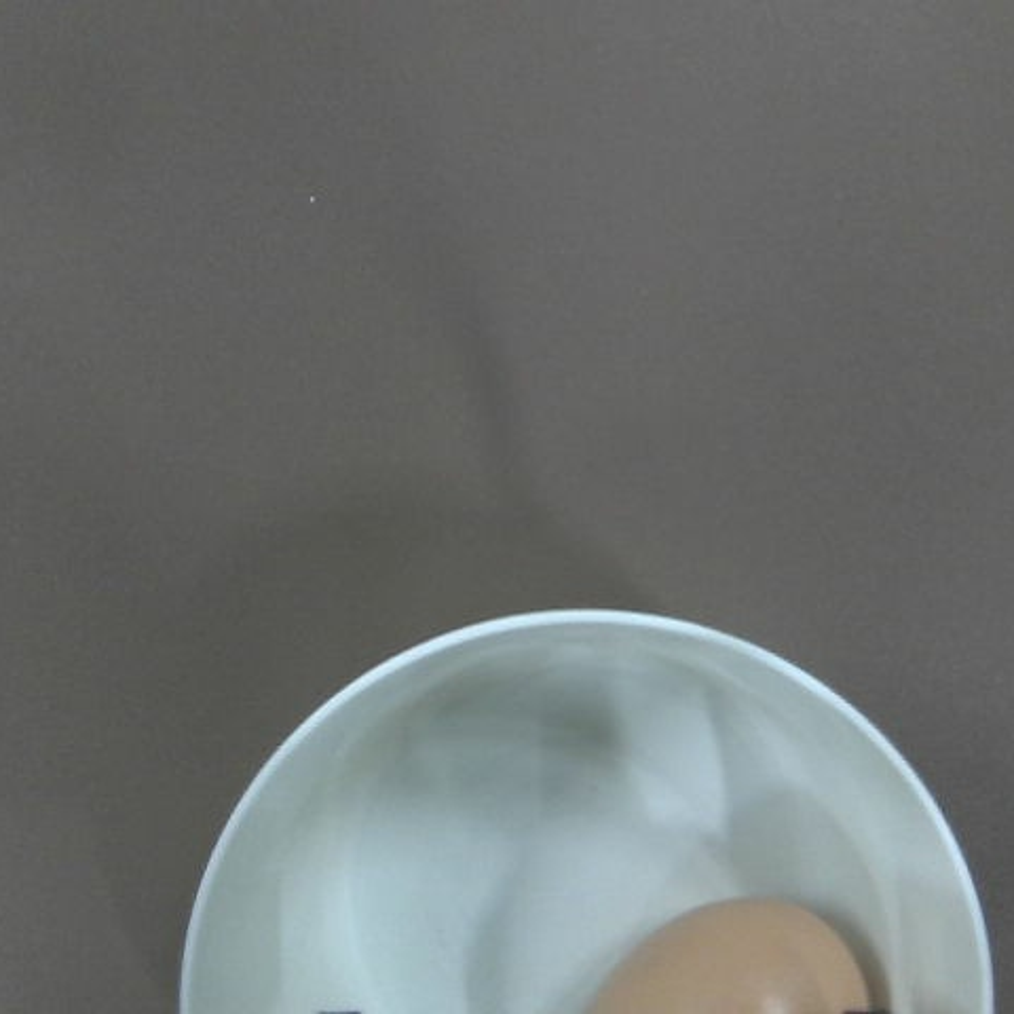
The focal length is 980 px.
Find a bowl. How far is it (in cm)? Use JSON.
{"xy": [385, 848], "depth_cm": 18.7}
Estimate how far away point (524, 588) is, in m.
0.19
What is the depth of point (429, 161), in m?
0.19
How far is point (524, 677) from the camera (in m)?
0.18
